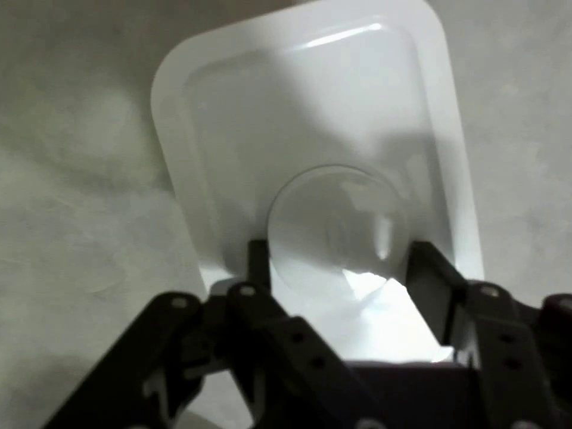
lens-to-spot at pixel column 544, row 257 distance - 351 mm
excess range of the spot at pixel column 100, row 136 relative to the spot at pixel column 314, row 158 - 140 mm
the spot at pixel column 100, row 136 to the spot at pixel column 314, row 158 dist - 204 mm
